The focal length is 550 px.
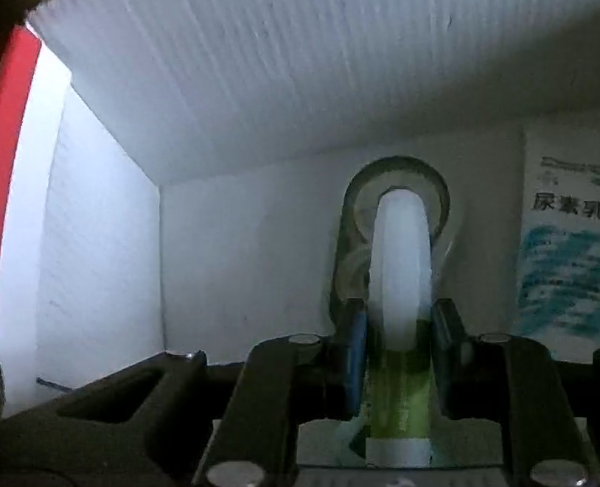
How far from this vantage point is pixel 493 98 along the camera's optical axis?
197 mm

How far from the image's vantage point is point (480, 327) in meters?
0.188

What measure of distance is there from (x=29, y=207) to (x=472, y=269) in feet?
0.492

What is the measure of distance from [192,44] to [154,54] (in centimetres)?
1.3

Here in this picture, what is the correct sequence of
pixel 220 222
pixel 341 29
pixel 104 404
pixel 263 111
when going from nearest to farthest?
pixel 104 404 → pixel 341 29 → pixel 263 111 → pixel 220 222

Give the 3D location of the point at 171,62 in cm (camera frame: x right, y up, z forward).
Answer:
(-4.3, 5.7, 17.1)

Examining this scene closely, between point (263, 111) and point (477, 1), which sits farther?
point (263, 111)

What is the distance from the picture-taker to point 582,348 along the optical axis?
0.149 metres

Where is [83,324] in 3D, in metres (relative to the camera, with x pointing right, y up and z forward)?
(-0.067, -0.026, 0.160)

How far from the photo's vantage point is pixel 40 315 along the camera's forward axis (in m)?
0.137

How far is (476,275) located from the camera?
19.5 centimetres

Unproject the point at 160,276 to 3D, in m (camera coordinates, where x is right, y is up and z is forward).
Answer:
(-0.058, -0.014, 0.225)

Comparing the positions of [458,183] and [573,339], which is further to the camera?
[458,183]

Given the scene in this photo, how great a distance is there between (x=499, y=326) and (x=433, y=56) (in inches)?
3.84

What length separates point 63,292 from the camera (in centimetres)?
15.1

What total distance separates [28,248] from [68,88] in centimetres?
6.3

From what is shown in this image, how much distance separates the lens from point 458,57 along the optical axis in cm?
17.6

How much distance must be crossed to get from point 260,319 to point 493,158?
0.111 metres

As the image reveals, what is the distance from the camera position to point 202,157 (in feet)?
0.725

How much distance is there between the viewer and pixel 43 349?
0.446ft

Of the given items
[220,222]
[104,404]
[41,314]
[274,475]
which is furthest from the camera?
[220,222]

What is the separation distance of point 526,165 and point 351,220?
0.070 m

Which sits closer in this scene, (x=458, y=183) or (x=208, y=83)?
(x=208, y=83)
